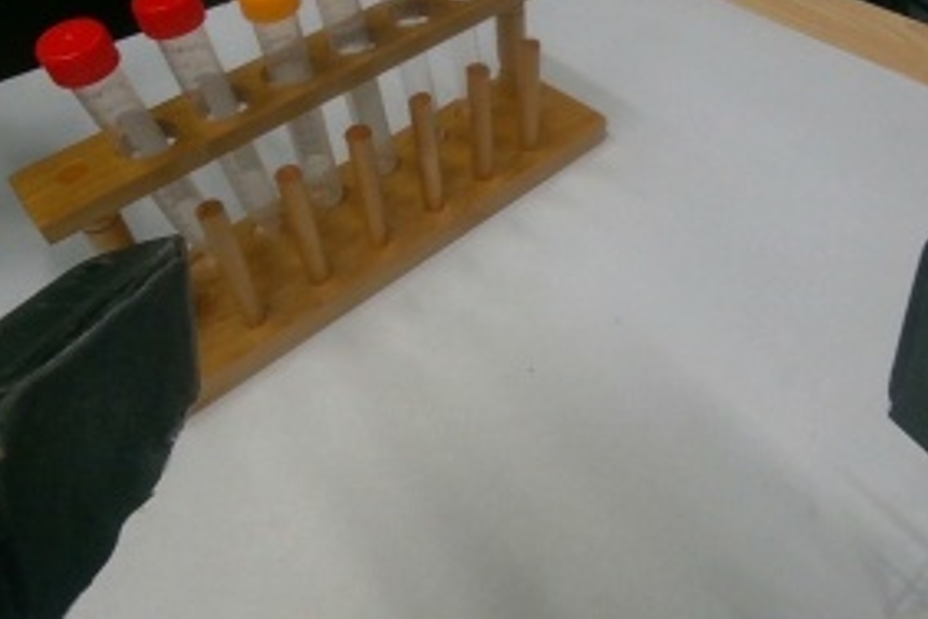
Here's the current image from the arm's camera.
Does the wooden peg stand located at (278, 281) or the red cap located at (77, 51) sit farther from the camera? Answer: The wooden peg stand.
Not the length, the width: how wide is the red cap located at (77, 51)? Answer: It measures about 2 cm.
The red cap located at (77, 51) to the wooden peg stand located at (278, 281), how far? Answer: The distance is about 12 cm.
